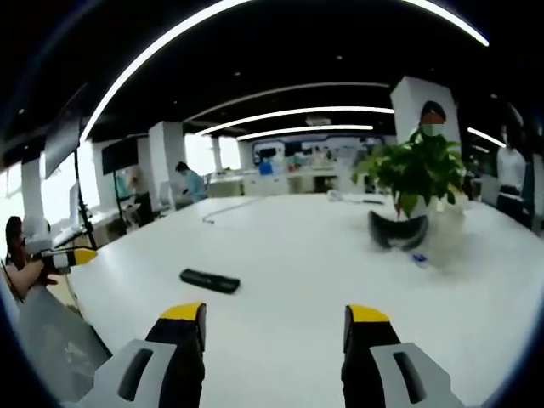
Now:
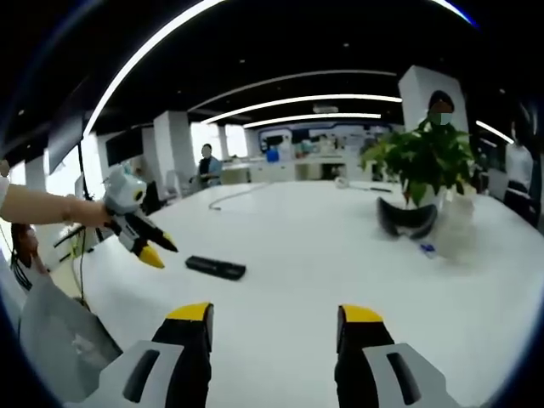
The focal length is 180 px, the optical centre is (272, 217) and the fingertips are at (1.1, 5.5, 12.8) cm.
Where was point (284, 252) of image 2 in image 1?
[277, 265]
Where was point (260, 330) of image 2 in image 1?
[255, 340]
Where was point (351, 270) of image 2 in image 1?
[343, 282]
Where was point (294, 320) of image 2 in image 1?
[289, 331]
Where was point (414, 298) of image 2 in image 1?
[407, 307]
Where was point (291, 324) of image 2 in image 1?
[286, 335]
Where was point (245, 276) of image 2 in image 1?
[239, 290]
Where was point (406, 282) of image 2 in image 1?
[399, 292]
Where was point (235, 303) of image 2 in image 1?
[230, 315]
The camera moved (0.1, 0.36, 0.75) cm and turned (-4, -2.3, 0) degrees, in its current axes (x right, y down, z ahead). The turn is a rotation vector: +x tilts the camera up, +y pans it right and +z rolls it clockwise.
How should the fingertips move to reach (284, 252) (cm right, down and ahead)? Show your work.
In image 1: (277, 265)
Lens distortion: small
With the camera's turn undone = (277, 265) rotated by (4, 2.3, 0) degrees = (284, 252)
Shift in x = 284 - 284 = 0 px, too small to triangulate
Estimated depth: about 39.3 cm
Right of the camera = (x - centre x) * depth / focal length = (284 - 272) * 39.3 / 180 = 2.6 cm
Down from the camera = (y - centre y) * depth / focal length = (252 - 217) * 39.3 / 180 = 7.6 cm
Offset = (right, down, depth) - fingertips = (2.6, 7.6, 39.3) - (1.1, 5.5, 12.8) = (1.5, 2.1, 26.5) cm
If I closed now, would that point be between the fingertips? no
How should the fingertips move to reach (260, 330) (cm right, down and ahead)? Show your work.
In image 1: (255, 340)
Lens distortion: too large to triangulate
Estimated depth: about 21.1 cm
Right of the camera: about -1.6 cm
Down from the camera: about 15.3 cm
Offset = (right, down, depth) - fingertips = (-1.6, 15.3, 21.1) - (1.1, 5.5, 12.8) = (-2.7, 9.8, 8.3) cm
If I closed now, would that point be between the fingertips? no
